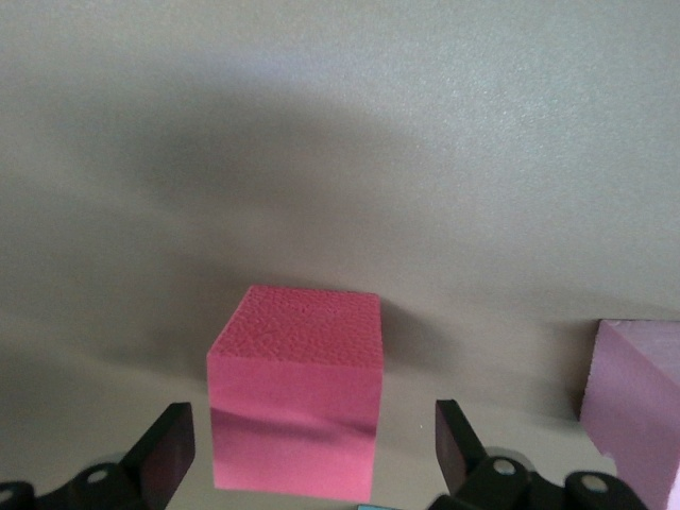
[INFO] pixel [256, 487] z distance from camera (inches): 5.7
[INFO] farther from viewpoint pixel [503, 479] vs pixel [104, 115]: pixel [104, 115]
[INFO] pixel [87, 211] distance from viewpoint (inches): 7.1
